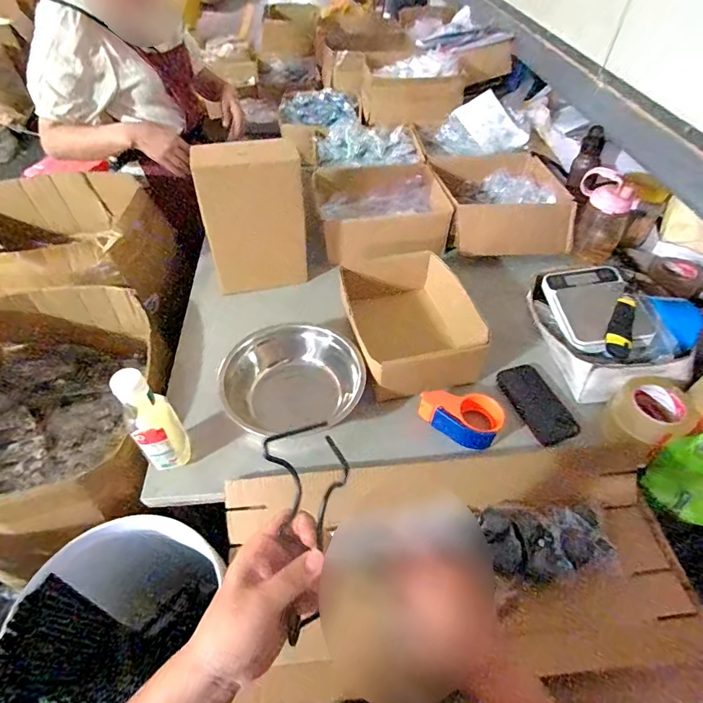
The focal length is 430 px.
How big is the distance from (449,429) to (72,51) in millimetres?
1210

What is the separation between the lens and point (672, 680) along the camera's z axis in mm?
596

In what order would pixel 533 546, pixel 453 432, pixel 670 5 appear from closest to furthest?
pixel 533 546
pixel 453 432
pixel 670 5

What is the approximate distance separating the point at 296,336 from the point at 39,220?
0.959 metres

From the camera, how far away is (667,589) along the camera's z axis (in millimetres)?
649

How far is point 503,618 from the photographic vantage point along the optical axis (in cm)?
59.3

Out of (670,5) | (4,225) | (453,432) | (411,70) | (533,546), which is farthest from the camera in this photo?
(411,70)

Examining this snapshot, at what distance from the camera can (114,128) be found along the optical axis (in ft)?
3.441

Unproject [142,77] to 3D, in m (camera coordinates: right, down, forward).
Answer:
(-0.537, -0.703, 1.092)

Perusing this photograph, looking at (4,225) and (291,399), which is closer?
(291,399)

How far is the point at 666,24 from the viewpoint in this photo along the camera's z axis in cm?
90.9

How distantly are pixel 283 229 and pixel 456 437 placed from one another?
0.572m

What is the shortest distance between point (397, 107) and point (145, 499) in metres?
1.353

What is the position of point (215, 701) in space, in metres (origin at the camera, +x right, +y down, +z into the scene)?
(-0.100, 0.257, 0.312)

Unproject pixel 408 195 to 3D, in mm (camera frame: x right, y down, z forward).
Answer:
(162, -445, 1215)

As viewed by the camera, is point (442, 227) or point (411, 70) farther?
point (411, 70)

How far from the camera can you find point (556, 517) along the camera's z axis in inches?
26.18

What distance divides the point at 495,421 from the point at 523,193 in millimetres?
800

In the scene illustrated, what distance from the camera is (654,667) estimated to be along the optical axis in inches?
24.19

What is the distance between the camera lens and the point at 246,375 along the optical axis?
2.580 ft

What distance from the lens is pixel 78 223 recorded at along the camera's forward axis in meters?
1.274

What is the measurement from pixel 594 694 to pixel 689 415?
17.90 inches

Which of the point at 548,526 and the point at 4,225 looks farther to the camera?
the point at 4,225
